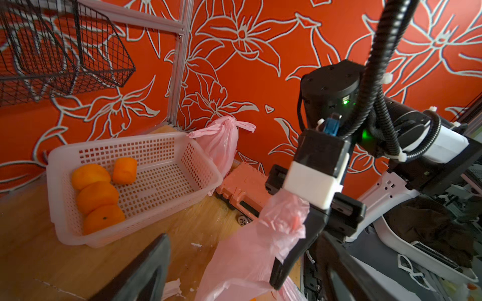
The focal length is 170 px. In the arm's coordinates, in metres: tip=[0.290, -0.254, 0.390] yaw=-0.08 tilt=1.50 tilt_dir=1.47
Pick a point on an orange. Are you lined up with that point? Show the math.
Orange: at (108, 215)
Going straight down, the gripper lands: below the image
Gap right in the image: about -0.219 m
Gap up in the image: about 0.188 m
Image right, in the arm's axes = (cos(yaw), sin(yaw)) = (cos(-0.08), sin(-0.08)) = (0.997, -0.080)
Image up, in the arm's axes = (-sin(yaw), cos(yaw)) = (0.080, 0.997)
Move = gap right * image right + gap up * image up = -0.219 * (0.997, -0.080) + 0.188 * (0.080, 0.997) = (-0.203, 0.205) m
New position = tip + move = (0.290, -0.254) + (-0.203, 0.205) = (0.087, -0.049) m
Length of the move = sqrt((-0.203)^2 + 0.205^2) = 0.289 m
Lined up (within 0.02 m)? 0.289 >= 0.02, so no
